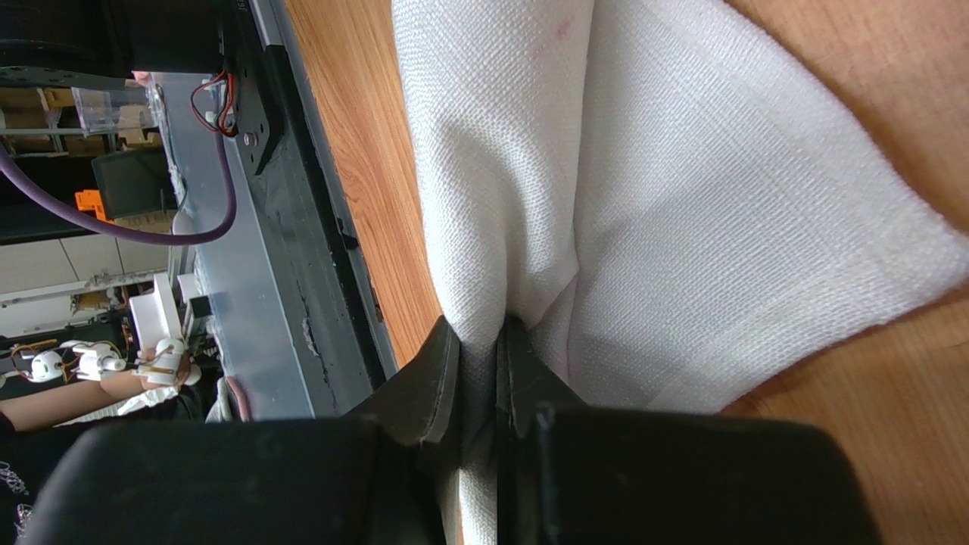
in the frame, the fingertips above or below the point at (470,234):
below
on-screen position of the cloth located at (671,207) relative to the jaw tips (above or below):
above
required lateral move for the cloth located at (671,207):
right
